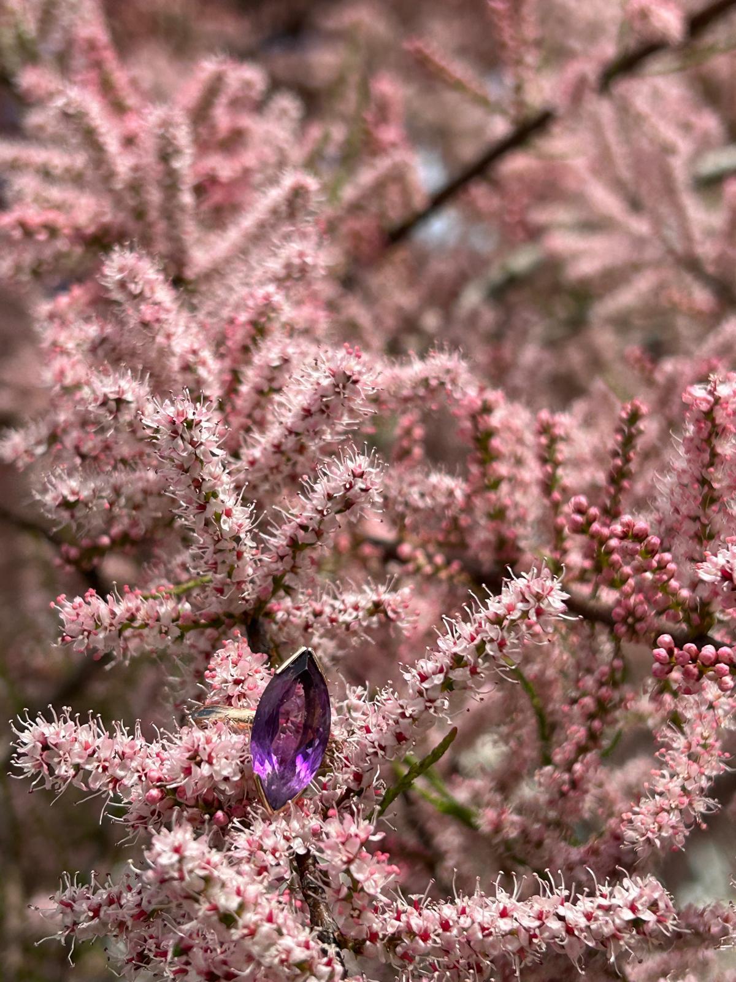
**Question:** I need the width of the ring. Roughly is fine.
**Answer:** About 2 cm

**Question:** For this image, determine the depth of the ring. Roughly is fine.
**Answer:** About 16 cm

